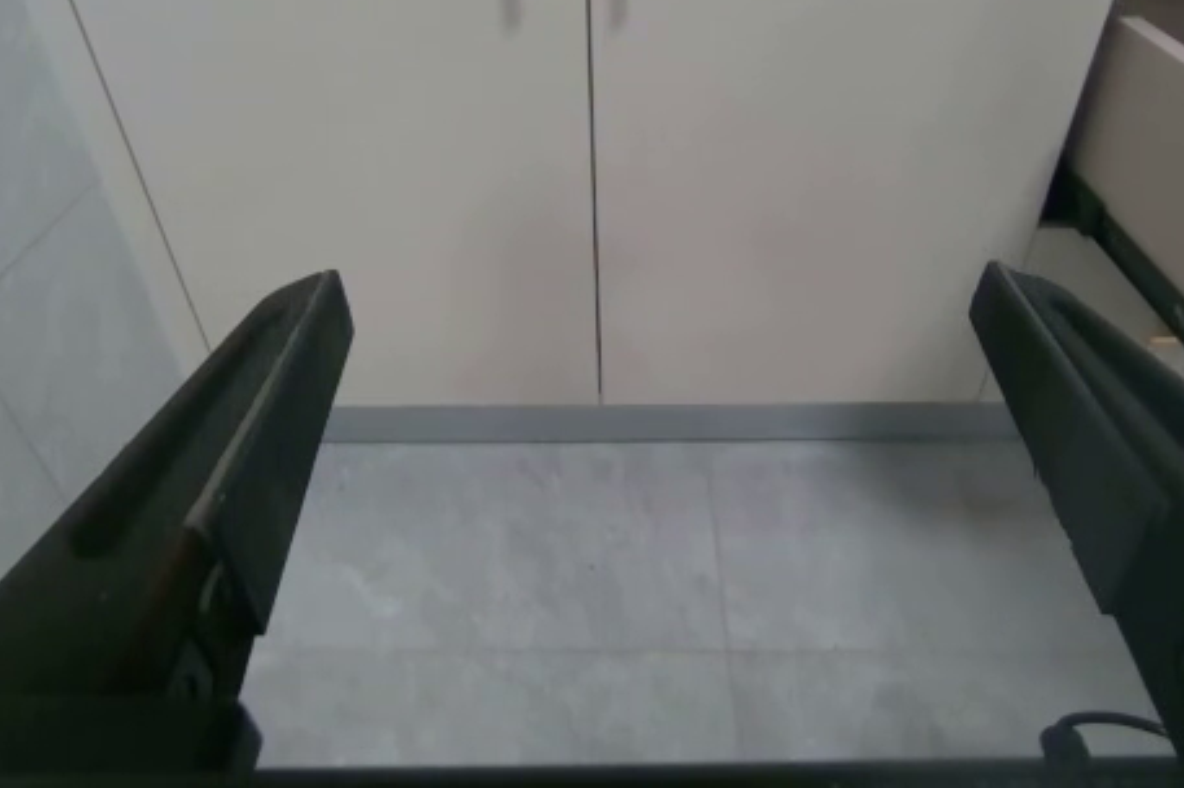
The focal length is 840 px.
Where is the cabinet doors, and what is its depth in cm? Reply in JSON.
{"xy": [581, 115], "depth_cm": 71.4}
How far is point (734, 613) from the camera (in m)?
0.87
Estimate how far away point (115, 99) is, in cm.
69.7
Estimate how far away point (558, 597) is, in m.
0.89
